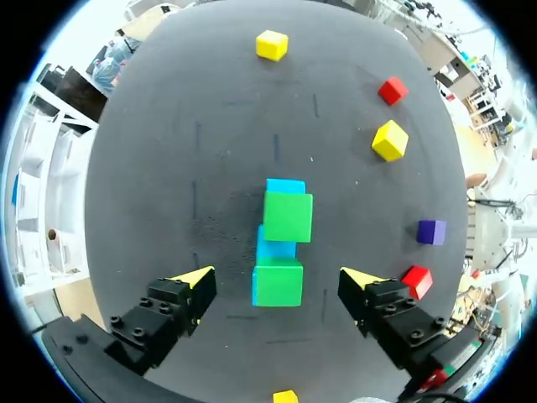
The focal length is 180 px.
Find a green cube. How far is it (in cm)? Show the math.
Position in the image: (288, 214)
Endpoints: (263, 215), (311, 218)
Size in pixels = sqrt((311 - 263)^2 + (218 - 215)^2) = 48 px
Real size: about 3.0 cm
Distance = focal length * real size / size in pixels = 180 * 3.0 / 48 = 11.2 cm
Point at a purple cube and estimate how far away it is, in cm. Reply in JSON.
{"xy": [425, 237], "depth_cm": 16.1}
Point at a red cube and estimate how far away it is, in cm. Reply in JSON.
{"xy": [392, 91], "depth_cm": 16.5}
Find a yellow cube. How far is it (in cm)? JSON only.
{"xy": [390, 140], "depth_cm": 15.0}
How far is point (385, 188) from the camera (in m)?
0.177
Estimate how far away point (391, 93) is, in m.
0.168
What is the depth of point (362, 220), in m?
0.172
